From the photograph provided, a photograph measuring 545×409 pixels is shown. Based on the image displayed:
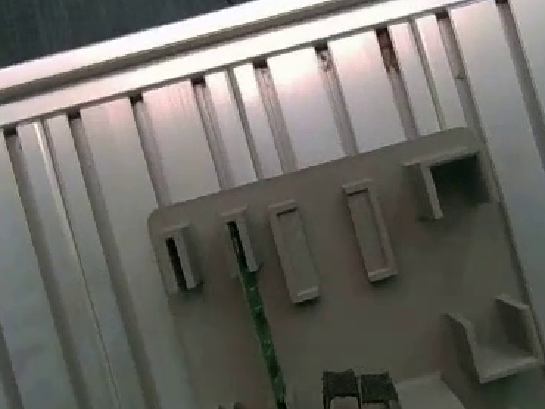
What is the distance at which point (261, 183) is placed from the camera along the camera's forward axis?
355mm

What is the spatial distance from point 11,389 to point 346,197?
23.5cm

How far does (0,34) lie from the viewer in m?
1.213

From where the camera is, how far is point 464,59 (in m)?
0.356

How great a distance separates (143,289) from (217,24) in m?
0.169

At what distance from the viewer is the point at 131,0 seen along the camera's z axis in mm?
1196

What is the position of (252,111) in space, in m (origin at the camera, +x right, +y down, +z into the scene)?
(-0.012, -0.058, 0.363)

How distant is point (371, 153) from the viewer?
13.85 inches

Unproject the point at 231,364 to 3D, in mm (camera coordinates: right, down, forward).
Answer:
(-24, 96, 358)

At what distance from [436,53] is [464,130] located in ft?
0.171

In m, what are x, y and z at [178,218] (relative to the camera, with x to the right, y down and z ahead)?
(-0.055, 0.008, 0.357)

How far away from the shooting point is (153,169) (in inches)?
14.51

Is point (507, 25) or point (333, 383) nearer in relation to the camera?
point (333, 383)

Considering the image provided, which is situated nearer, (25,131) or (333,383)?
(333,383)

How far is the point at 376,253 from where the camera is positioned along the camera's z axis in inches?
13.54

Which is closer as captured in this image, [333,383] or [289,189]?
[333,383]

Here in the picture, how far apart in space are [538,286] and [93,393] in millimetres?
282

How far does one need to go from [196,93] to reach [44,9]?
988mm

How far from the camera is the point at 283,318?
356 millimetres

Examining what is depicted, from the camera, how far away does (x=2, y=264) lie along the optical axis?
0.371 metres

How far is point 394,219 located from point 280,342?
10.1 cm
